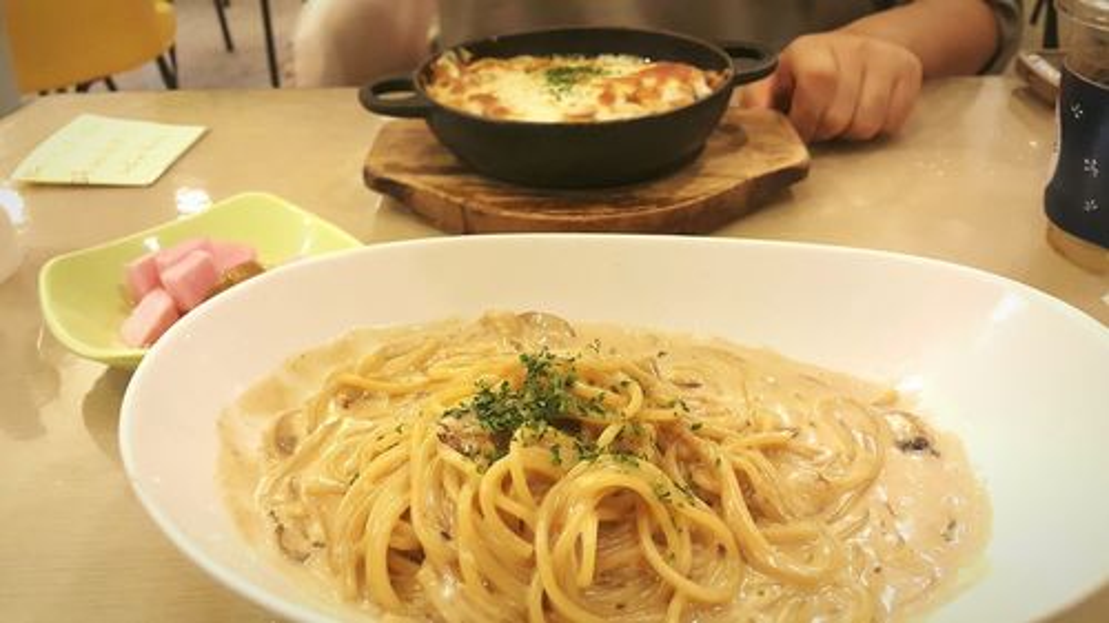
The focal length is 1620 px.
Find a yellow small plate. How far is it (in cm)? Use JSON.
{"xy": [100, 269], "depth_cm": 69.8}
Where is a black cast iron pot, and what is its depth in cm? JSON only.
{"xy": [577, 140], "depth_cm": 73.3}
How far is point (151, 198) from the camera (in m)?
0.821
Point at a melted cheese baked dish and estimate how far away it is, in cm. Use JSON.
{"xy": [566, 87], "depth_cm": 80.1}
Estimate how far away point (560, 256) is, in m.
0.637
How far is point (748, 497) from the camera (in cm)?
54.5
